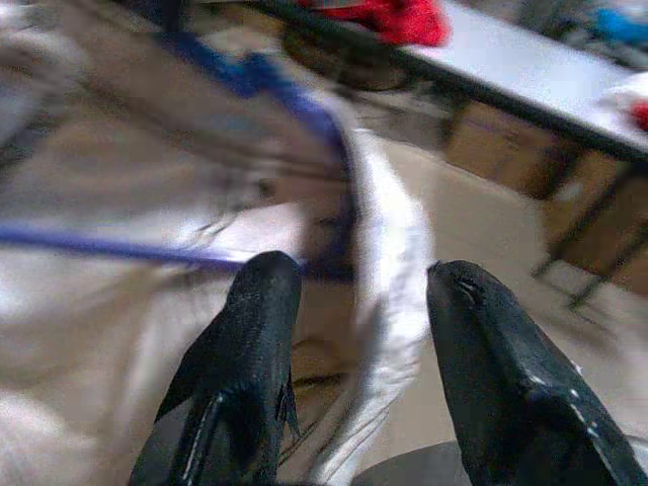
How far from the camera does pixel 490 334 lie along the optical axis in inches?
2.66

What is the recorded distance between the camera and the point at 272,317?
0.07 metres

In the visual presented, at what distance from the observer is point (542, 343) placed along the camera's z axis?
0.07 m

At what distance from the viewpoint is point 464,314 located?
0.08 m

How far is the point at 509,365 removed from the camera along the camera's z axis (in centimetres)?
6.2

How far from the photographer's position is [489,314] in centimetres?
7.1

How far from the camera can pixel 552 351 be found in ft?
0.21

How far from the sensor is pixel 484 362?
6.8 centimetres

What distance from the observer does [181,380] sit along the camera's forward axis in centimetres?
6.3
